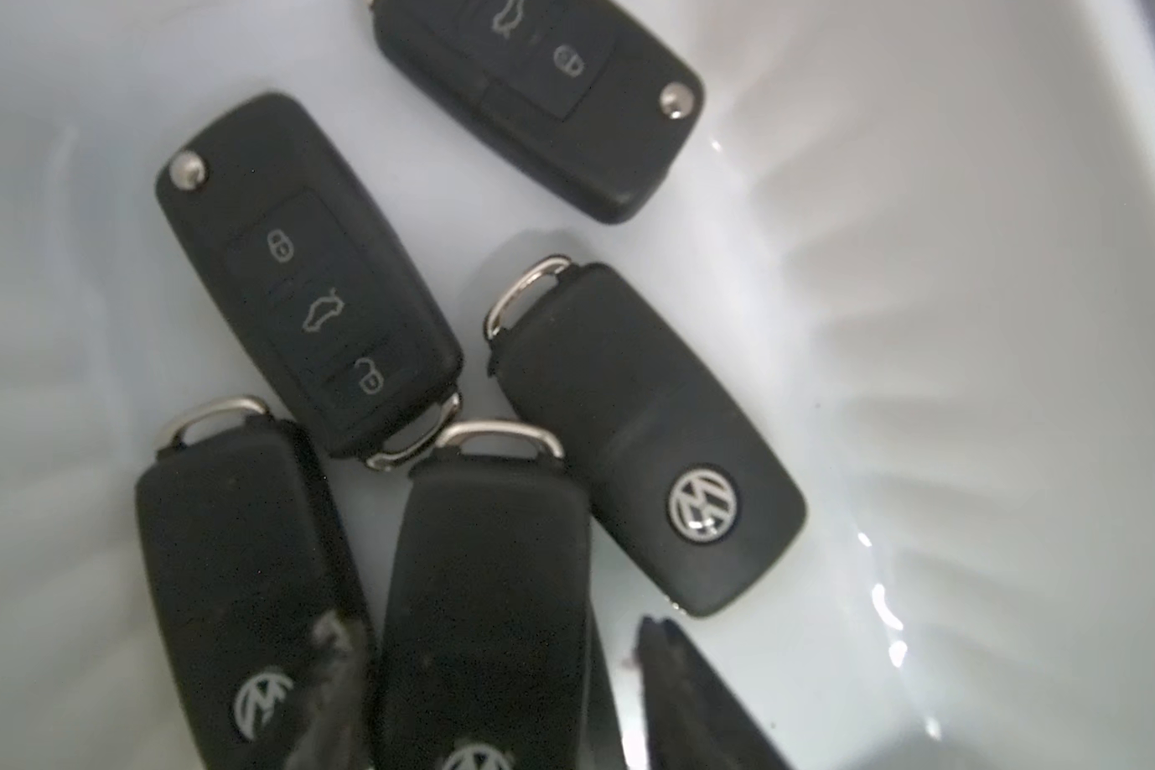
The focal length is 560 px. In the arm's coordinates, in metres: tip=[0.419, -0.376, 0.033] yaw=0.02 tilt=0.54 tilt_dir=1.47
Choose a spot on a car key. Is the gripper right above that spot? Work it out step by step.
Car key: pixel (479, 583)
Spot straight below the gripper: (502, 645)
Offset right in the image ≈ -0.004 m
Offset up in the image ≈ 0.011 m
Image right, in the arm's axes = (cos(yaw), sin(yaw)) = (cos(0.02), sin(0.02)) = (1.000, 0.020)
Image up, in the arm's axes = (-sin(yaw), cos(yaw)) = (-0.020, 1.000)
Move = offset right × image right + offset up × image up = -0.004 × (1.000, 0.020) + 0.011 × (-0.020, 1.000) = (-0.004, 0.011) m
Target = tip + move = (0.419, -0.376) + (-0.004, 0.011) = (0.415, -0.365) m
Length of the move = √((-0.004)² + 0.011²) = 0.012 m
Lined up (within 0.02 m)? 0.012 < 0.02, so yes
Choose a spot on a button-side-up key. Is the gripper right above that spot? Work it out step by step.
Button-side-up key: pixel (306, 271)
Spot straight below the gripper: (502, 645)
Offset right in the image ≈ -0.034 m
Offset up in the image ≈ 0.060 m
Image right, in the arm's axes = (cos(yaw), sin(yaw)) = (cos(0.02), sin(0.02)) = (1.000, 0.020)
Image up, in the arm's axes = (-sin(yaw), cos(yaw)) = (-0.020, 1.000)
Move = offset right × image right + offset up × image up = -0.034 × (1.000, 0.020) + 0.060 × (-0.020, 1.000) = (-0.035, 0.059) m
Target = tip + move = (0.419, -0.376) + (-0.035, 0.059) = (0.384, -0.317) m
Length of the move = √((-0.035)² + 0.059²) = 0.069 m
Lined up (within 0.02 m)? 0.069 ≥ 0.02, so no
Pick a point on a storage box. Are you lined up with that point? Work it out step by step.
Storage box: pixel (1100, 186)
Spot straight below the gripper: (502, 645)
Offset right in the image ≈ 0.067 m
Offset up in the image ≈ 0.063 m
Image right, in the arm's axes = (cos(yaw), sin(yaw)) = (cos(0.02), sin(0.02)) = (1.000, 0.020)
Image up, in the arm's axes = (-sin(yaw), cos(yaw)) = (-0.020, 1.000)
Move = offset right × image right + offset up × image up = 0.067 × (1.000, 0.020) + 0.063 × (-0.020, 1.000) = (0.066, 0.064) m
Target = tip + move = (0.419, -0.376) + (0.066, 0.064) = (0.485, -0.312) m
Length of the move = √(0.066² + 0.064²) = 0.092 m
Lined up (within 0.02 m)? 0.092 ≥ 0.02, so no
